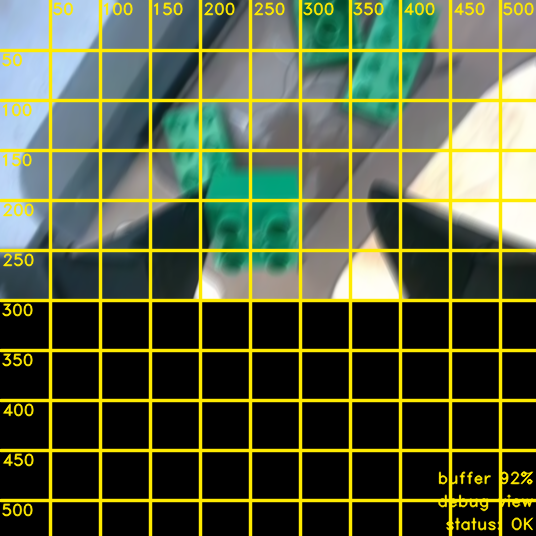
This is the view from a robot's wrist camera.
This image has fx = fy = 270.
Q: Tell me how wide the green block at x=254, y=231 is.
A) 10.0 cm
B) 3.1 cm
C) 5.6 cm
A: B
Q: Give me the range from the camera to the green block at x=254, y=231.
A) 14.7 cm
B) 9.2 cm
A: B
